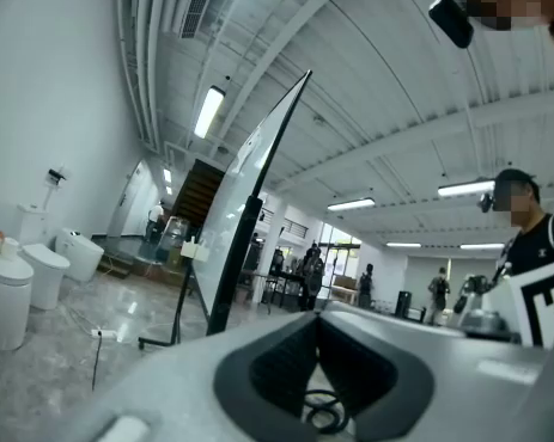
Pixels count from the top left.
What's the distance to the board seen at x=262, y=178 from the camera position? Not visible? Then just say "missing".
0.45 metres
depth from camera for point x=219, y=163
3.76 metres
